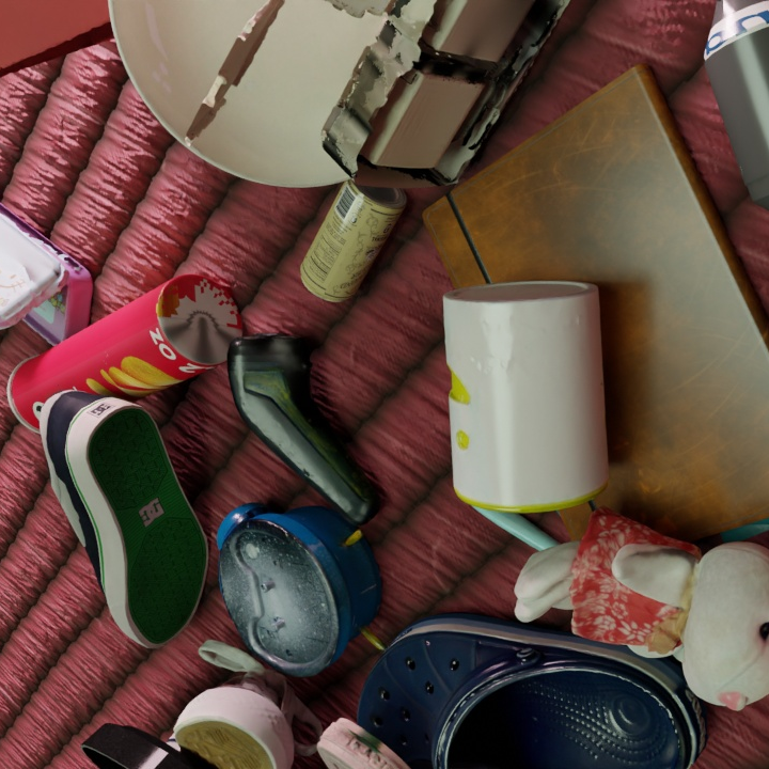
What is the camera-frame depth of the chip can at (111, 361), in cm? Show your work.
Opposite edges: (10, 409), (235, 301)
Real span parallel to the image plane ≈ 18.9 cm
Apparent span = √((235 - 10)² + (409 - 301)²) = 250 px
Focal length ≈ 980 px
Distance from the camera = focal length · real span / apparent span = 980 · 18.9 / 250 = 74.1 cm
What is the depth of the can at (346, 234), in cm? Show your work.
Opposite edges: (378, 187), (320, 298)
Real span parallel to the image plane ≈ 7.7 cm
Apparent span = √((378 - 320)² + (298 - 187)²) = 125 px
Distance from the camera = focal length · real span / apparent span = 980 · 7.7 / 125 = 60.4 cm
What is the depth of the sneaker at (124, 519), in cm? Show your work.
Opposite edges: (62, 391), (172, 638)
Real span parallel to the image plane ≈ 20.9 cm
Apparent span = √((172 - 62)² + (638 - 391)²) = 270 px
Distance from the camera = focal length · real span / apparent span = 980 · 20.9 / 270 = 75.9 cm
